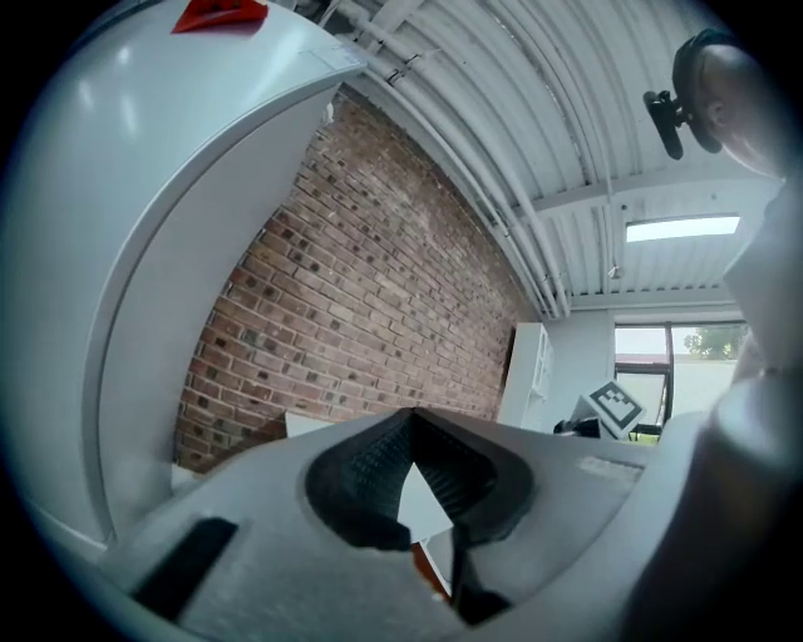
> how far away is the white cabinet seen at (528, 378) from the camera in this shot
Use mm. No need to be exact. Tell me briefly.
Maybe 1540 mm.
